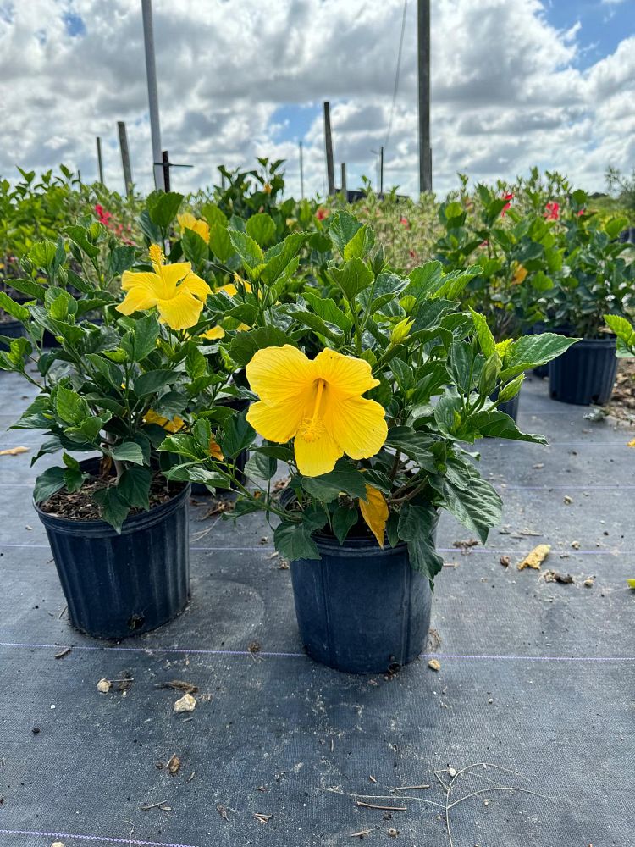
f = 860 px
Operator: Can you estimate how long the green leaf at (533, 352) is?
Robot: 10.7 centimeters
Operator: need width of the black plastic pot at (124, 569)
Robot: 22.0 centimeters
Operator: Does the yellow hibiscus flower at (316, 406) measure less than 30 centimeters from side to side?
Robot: yes
